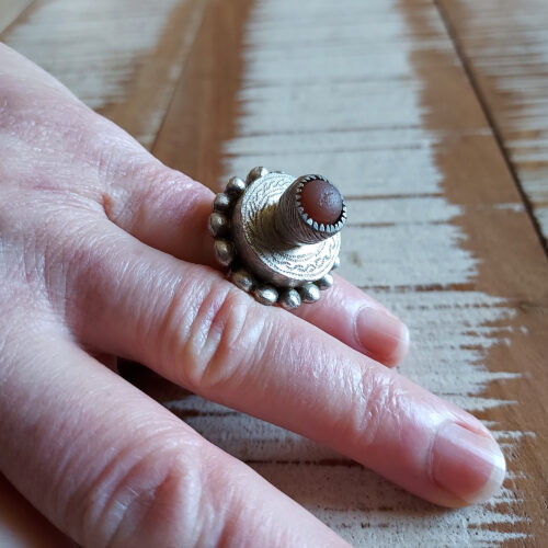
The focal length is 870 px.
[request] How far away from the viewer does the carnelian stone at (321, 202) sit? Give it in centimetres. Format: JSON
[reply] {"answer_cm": 14.4}
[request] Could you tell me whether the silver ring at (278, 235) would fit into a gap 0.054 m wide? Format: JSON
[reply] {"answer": true}
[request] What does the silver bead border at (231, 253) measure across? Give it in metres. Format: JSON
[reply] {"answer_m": 0.025}
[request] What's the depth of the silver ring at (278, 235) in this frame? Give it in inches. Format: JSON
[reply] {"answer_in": 6.1}
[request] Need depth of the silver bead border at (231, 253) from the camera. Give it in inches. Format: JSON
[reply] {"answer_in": 6.1}
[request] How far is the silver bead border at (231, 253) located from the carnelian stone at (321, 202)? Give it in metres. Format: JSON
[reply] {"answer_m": 0.021}
